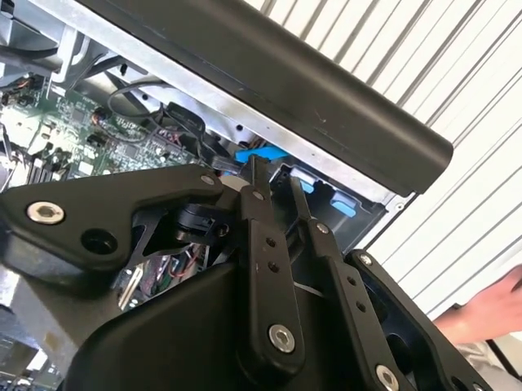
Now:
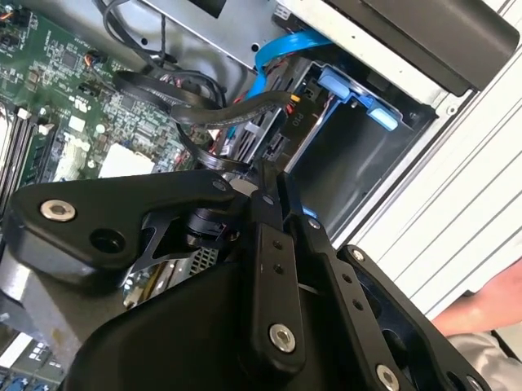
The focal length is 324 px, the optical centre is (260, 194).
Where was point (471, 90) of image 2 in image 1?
[414, 193]
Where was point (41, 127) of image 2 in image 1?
[54, 174]
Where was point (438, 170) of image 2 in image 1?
[417, 207]
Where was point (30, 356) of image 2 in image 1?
[49, 370]
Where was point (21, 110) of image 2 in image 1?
[37, 160]
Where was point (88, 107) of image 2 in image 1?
[96, 155]
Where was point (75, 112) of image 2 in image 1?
[84, 158]
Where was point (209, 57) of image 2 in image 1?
hidden
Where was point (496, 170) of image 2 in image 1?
[472, 207]
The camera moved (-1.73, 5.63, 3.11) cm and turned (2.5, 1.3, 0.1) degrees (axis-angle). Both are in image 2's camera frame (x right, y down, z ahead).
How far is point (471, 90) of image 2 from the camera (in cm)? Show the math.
Same point in image 1: (414, 193)
Lens distortion: small
Without the rotation = (414, 193) rotated by (-2.5, -1.3, -0.1) degrees = (405, 207)
Disparity in y = 207 - 90 = 117 px
Pixels from centre = 207 - 194 = 13 px
Depth = (focal length * move down - pixels from centre * move ahead) / disparity = (324 * 5.63 - 13 * 3.11) / 117 = (1824.12 - 40.43) / 117 = 1783.69 / 117 = 15.2 cm
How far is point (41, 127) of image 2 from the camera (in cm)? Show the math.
Same point in image 1: (54, 174)
Lens distortion: small
Without the rotation = (54, 174) rotated by (-2.5, -1.3, -0.1) degrees = (44, 188)
Disparity in y = 188 - 127 = 61 px
Pixels from centre = 188 - 194 = -6 px
Depth = (focal length * move down - pixels from centre * move ahead) / disparity = (324 * 5.63 - (-6) * 3.11) / 61 = (1824.12 - (-18.66)) / 61 = 1842.78 / 61 = 30.2 cm
